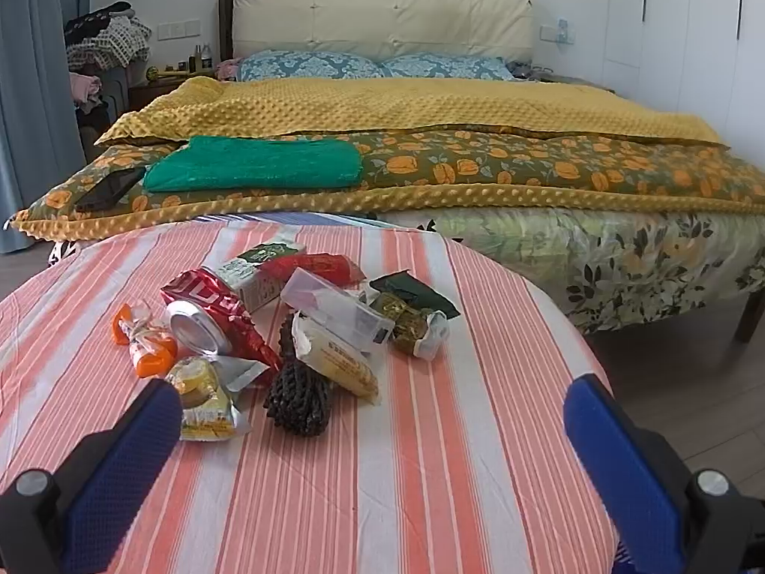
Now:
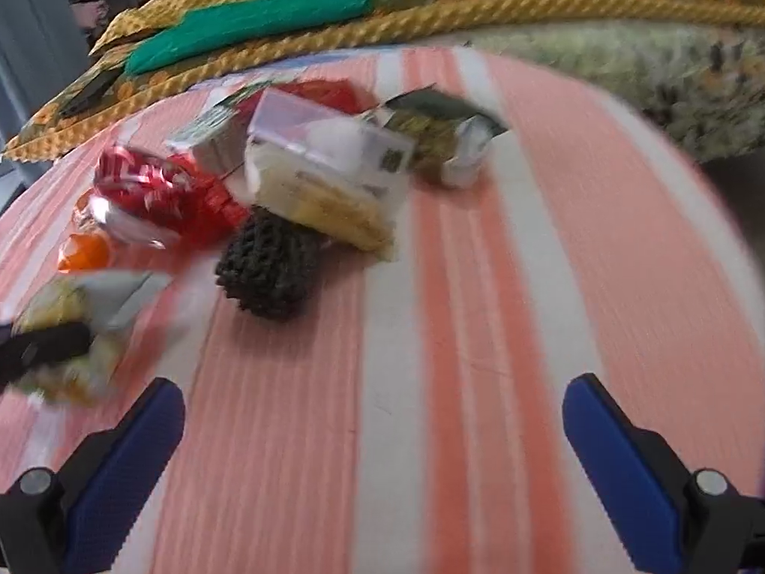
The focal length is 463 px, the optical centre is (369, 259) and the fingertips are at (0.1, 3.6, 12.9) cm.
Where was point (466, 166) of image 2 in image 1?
[431, 346]
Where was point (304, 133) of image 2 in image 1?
[313, 299]
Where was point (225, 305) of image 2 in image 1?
[258, 416]
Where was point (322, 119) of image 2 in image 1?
[325, 290]
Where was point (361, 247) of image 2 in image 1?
[356, 394]
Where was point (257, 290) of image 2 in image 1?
[297, 416]
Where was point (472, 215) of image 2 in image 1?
[431, 379]
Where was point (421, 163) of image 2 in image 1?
[398, 338]
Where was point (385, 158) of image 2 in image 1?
[378, 335]
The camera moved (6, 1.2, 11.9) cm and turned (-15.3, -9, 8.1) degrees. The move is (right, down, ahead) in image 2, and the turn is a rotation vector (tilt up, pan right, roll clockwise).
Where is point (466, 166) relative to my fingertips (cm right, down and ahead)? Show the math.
In image 1: (431, 346)
Lens distortion: small
Without the rotation = (431, 346) rotated by (15.3, 9, -8.1) degrees = (509, 207)
Shift in x = 509 - 466 = 43 px
Pixels from centre = 509 - 369 = 140 px
Depth = (focal length · move right - pixels from centre · move ahead) / shift = (463 · 6 - 140 · 11.9) / 43 = (2778 - 1666) / 43 = 1112 / 43 = 25.9 cm
Right of the camera ≈ 5.6 cm
Down from the camera ≈ -5.3 cm
From the fingertips = (right, down, depth) - fingertips = (5.6, -5.3, 25.9) - (0.1, 3.6, 12.9) = (5.5, -8.9, 13.0) cm
Is that point where the fingertips would close? no
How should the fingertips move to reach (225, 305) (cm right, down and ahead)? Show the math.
In image 1: (258, 416)
Lens distortion: small
Without the rotation = (258, 416) rotated by (15.3, 9, -8.1) degrees = (350, 293)
Shift in x = 350 - 225 = 125 px
Pixels from centre = 350 - 369 = -19 px
Depth = (focal length · move right - pixels from centre · move ahead) / shift = (463 · 6 - (-19) · 11.9) / 125 = (2778 - (-226.1)) / 125 = 3004.1 / 125 = 24.0 cm
Right of the camera ≈ -7.8 cm
Down from the camera ≈ 2.5 cm
From the fingertips = (right, down, depth) - fingertips = (-7.8, 2.5, 24.0) - (0.1, 3.6, 12.9) = (-7.9, -1.1, 11.1) cm
Is that point where the fingertips would close? no
